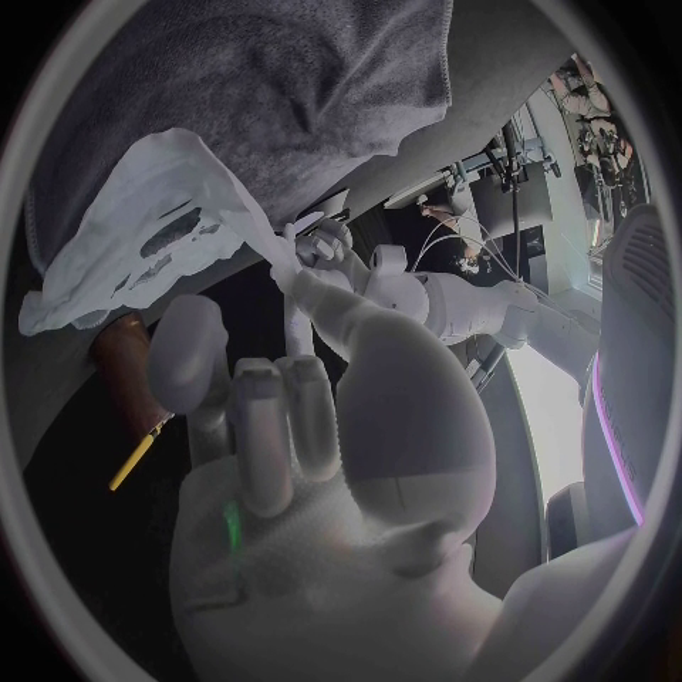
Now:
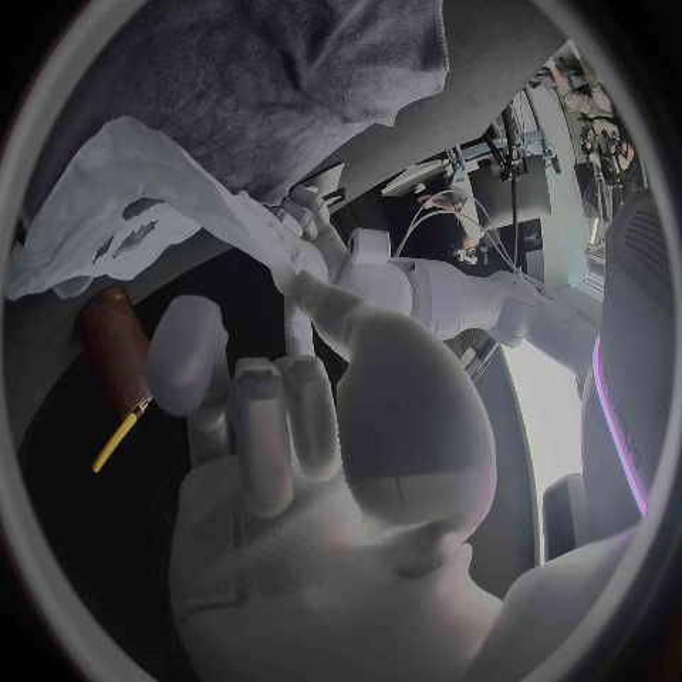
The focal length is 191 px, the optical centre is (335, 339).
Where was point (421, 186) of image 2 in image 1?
[423, 198]
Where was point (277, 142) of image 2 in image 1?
[287, 178]
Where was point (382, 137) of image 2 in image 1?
[385, 163]
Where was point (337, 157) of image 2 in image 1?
[342, 184]
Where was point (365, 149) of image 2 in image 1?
[369, 175]
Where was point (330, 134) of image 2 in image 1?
[336, 166]
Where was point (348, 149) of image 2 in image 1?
[353, 177]
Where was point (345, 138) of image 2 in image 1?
[351, 168]
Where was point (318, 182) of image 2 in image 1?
[325, 207]
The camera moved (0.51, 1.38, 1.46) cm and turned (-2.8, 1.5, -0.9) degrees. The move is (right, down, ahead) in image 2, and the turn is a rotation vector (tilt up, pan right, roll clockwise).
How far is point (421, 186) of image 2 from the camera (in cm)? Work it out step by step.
Same point in image 1: (423, 198)
Lens distortion: too large to triangulate
Estimated depth ~ 144.3 cm
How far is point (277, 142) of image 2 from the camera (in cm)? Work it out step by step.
Same point in image 1: (287, 178)
Lens distortion: too large to triangulate
Estimated depth ~ 14.7 cm
